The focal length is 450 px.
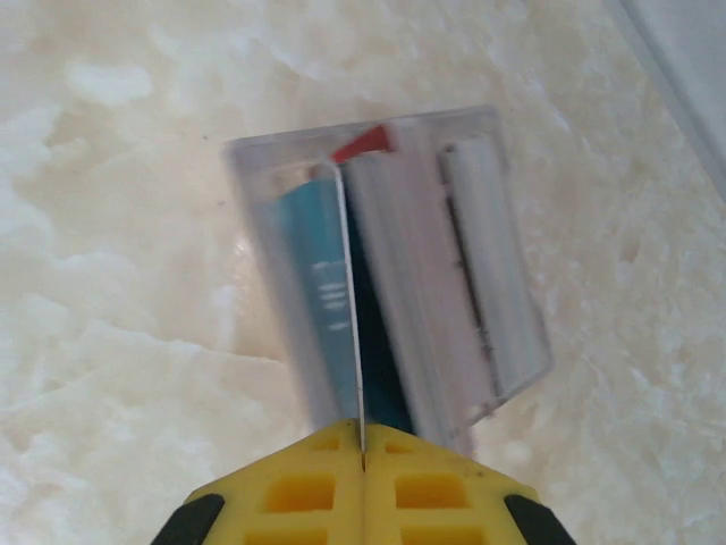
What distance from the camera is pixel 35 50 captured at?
0.480 feet

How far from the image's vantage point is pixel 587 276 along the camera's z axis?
0.241m

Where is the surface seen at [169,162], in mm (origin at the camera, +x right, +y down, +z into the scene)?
(-71, -42, 163)

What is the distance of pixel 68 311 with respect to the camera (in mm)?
151

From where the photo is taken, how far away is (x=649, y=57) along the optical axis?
0.258 meters

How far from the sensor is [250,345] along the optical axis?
0.175 m

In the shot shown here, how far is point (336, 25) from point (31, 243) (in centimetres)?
14.2

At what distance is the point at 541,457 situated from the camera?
23.2 cm

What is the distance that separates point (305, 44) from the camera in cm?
18.0

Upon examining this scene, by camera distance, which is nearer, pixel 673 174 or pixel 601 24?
pixel 601 24

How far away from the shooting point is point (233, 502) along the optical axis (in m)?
0.062

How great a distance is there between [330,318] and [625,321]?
0.180 metres

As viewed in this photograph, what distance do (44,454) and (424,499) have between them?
5.64 inches

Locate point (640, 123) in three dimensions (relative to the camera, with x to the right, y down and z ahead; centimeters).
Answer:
(16.0, -8.9, 25.5)

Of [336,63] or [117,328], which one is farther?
[336,63]

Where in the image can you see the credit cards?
[391, 274]

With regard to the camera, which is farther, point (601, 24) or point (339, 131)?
point (601, 24)

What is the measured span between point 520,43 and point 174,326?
8.21 inches
